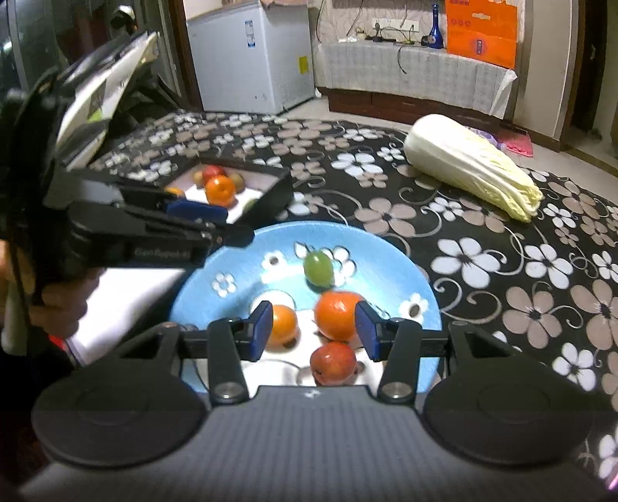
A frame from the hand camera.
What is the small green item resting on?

A blue and white plate

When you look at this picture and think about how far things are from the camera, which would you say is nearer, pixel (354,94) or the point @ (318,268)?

the point @ (318,268)

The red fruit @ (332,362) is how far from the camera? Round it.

15cm

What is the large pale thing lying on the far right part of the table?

It is a napa cabbage with a white base and yellowish leaves.

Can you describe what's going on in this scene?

A black gripper is held over a table covered with a dark floral cloth, where small round fruits or vegetables sit on a plate. Another gripper device is held by a hand on the left, near a dark tray with more produce. A large pale cabbage lies farther back, and a white appliance stands in the background.

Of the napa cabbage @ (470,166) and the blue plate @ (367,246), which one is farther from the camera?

the napa cabbage

